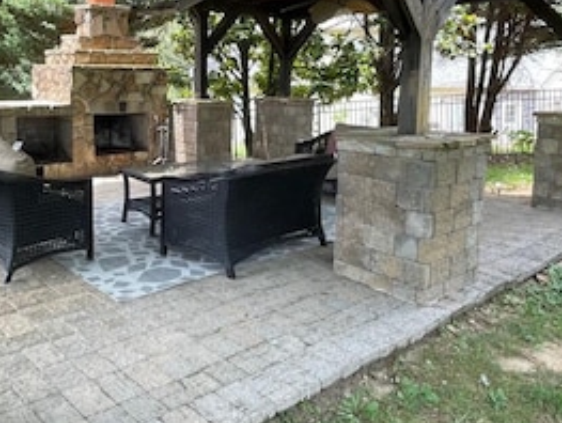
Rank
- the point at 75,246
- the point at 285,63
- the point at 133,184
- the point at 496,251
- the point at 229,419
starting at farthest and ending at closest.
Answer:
the point at 285,63, the point at 133,184, the point at 496,251, the point at 75,246, the point at 229,419

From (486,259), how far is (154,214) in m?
2.72

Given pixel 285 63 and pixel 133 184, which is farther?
pixel 285 63

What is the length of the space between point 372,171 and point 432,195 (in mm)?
430

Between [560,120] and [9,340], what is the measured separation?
6123mm

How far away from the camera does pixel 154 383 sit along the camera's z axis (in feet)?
8.49

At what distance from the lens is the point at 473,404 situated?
9.60ft

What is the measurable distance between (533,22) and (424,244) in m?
8.13

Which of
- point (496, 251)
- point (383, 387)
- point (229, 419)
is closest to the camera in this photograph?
point (229, 419)

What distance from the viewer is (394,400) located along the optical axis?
2.87m

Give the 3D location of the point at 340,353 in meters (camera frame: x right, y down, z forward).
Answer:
(0.26, 0.70, 3.06)

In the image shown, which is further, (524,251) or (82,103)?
(82,103)

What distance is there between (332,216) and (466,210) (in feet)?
5.93

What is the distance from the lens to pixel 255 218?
3.99 m

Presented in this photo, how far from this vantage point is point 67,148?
7.21 metres

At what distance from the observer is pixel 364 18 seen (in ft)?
34.6

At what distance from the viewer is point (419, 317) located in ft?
11.9

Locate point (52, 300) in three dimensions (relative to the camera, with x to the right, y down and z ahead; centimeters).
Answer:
(-145, 54, 329)

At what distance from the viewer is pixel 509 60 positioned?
11.0 meters

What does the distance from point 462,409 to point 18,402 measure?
2.03 meters

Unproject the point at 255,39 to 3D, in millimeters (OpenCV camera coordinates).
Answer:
(-580, -3527, 10490)

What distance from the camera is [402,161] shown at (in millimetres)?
3708

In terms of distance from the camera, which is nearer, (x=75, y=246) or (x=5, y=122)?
(x=75, y=246)
